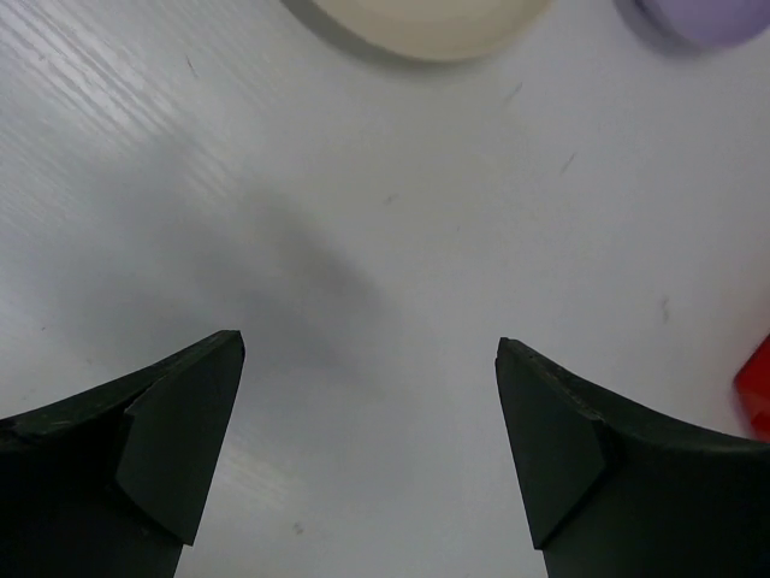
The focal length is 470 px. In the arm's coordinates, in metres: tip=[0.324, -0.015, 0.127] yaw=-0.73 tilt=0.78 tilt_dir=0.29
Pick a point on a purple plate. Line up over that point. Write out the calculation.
Purple plate: at (706, 23)
Where the gripper would land: (274, 278)
Gap right in the picture ≈ 0.304 m
Gap up in the picture ≈ 0.157 m
Picture right, in the arm's axes = (cos(yaw), sin(yaw)) = (cos(-0.73), sin(-0.73)) = (0.745, -0.667)
Picture up, in the arm's axes = (-sin(yaw), cos(yaw)) = (0.667, 0.745)
Move = gap right * picture right + gap up * picture up = 0.304 * (0.745, -0.667) + 0.157 * (0.667, 0.745) = (0.331, -0.086) m
Goal = tip + move = (0.324, -0.015) + (0.331, -0.086) = (0.655, -0.101) m
Length of the move = sqrt(0.331^2 + (-0.086)^2) = 0.342 m
Lined up already (within 0.02 m)? 0.342 >= 0.02, so no
